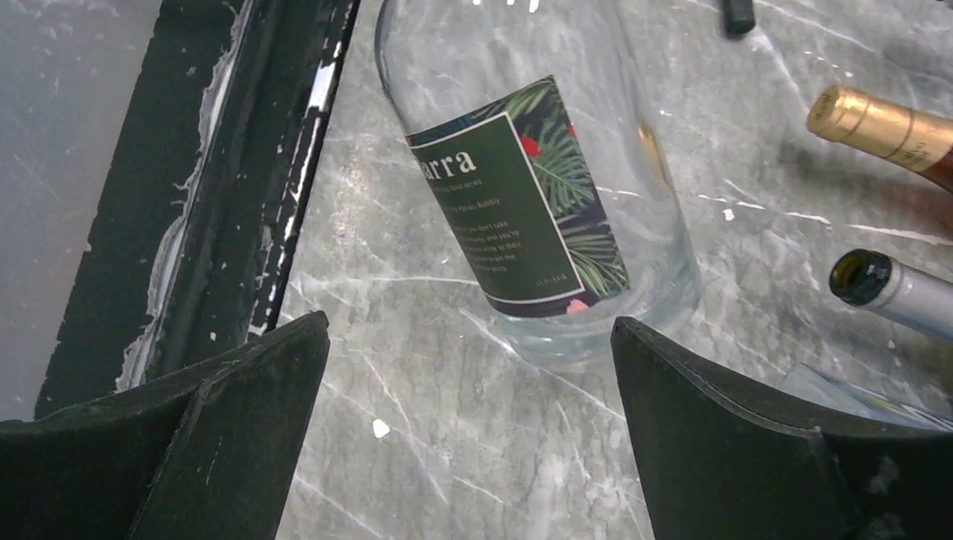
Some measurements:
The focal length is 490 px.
Q: distance camera the brown bottle
A. 10.3cm B. 16.2cm C. 40.5cm D. 25.6cm
A: D
Q: Is the brown bottle sitting left or right of the fingertips?
A. left B. right
A: B
